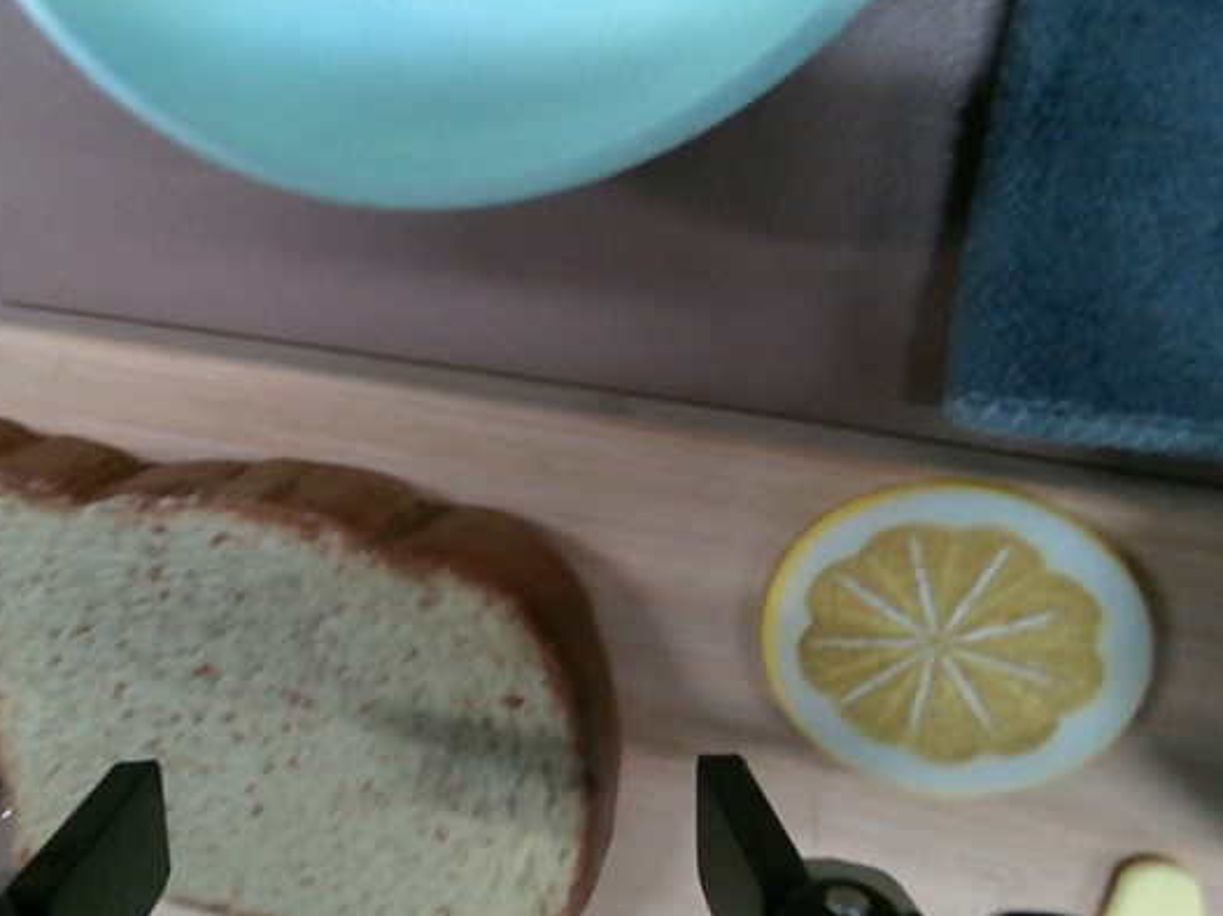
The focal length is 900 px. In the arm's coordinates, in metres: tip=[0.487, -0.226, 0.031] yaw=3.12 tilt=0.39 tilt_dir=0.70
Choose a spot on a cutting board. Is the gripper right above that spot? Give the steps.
Cutting board: pixel (676, 506)
Spot straight below the gripper: (444, 747)
Gap right in the picture ≈ 0.038 m
Gap up in the picture ≈ 0.047 m
Picture right, in the arm's axes = (cos(yaw), sin(yaw)) = (cos(3.12), sin(3.12)) = (-1.000, 0.022)
Picture up, in the arm's axes = (-sin(yaw), cos(yaw)) = (-0.022, -1.000)
Move = gap right × picture right + gap up × picture up = 0.038 × (-1.000, 0.022) + 0.047 × (-0.022, -1.000) = (-0.039, -0.046) m
Target = tip + move = (0.487, -0.226) + (-0.039, -0.046) = (0.448, -0.272) m
Distance to move = √((-0.039)² + (-0.046)²) = 0.060 m
Lined up (within 0.02 m)? 0.060 ≥ 0.02, so no
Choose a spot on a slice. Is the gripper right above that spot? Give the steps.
Slice: pixel (355, 665)
Spot straight below the gripper: (444, 747)
Gap right in the picture ≈ -0.017 m
Gap up in the picture ≈ 0.015 m
Picture right, in the arm's axes = (cos(yaw), sin(yaw)) = (cos(3.12), sin(3.12)) = (-1.000, 0.022)
Picture up, in the arm's axes = (-sin(yaw), cos(yaw)) = (-0.022, -1.000)
Move = gap right × picture right + gap up × picture up = -0.017 × (-1.000, 0.022) + 0.015 × (-0.022, -1.000) = (0.017, -0.015) m
Target = tip + move = (0.487, -0.226) + (0.017, -0.015) = (0.504, -0.241) m
Distance to move = √(0.017² + (-0.015)²) = 0.023 m
Lined up (within 0.02 m)? 0.023 ≥ 0.02, so no
